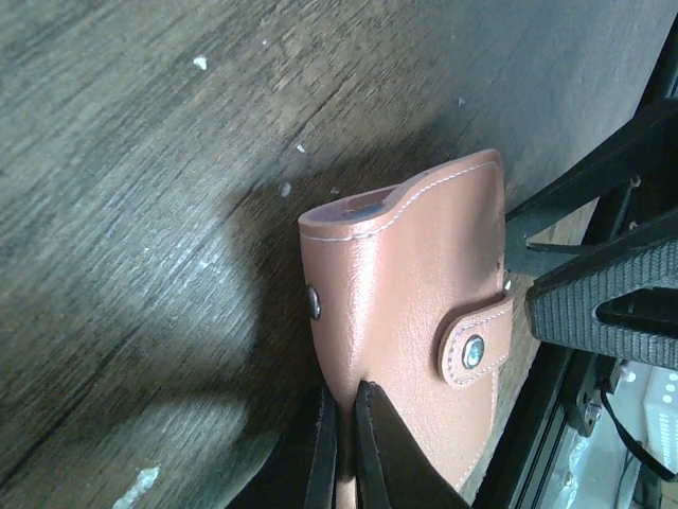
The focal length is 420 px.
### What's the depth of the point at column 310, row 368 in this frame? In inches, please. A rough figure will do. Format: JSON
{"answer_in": 4}

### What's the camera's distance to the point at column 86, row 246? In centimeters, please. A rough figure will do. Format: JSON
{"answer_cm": 6}

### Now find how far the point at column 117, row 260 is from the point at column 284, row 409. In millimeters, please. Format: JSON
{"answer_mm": 50}

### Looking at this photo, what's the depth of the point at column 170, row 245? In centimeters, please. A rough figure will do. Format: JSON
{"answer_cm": 7}

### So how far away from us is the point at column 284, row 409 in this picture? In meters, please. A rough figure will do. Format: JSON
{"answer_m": 0.09}

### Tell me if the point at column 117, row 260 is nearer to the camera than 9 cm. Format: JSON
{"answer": true}

